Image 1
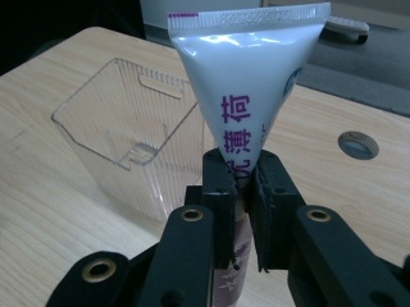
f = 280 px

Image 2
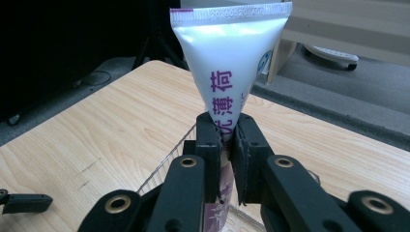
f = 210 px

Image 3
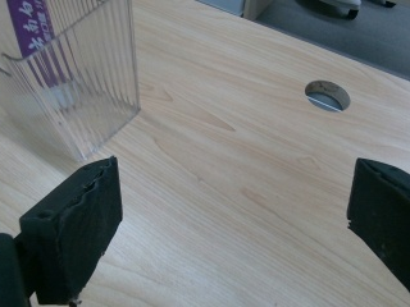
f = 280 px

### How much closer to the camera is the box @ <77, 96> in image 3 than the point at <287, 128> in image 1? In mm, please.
181

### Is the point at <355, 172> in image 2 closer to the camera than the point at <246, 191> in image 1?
nope

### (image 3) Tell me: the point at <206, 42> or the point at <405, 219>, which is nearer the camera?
point at <405, 219>

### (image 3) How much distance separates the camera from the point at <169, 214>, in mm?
213

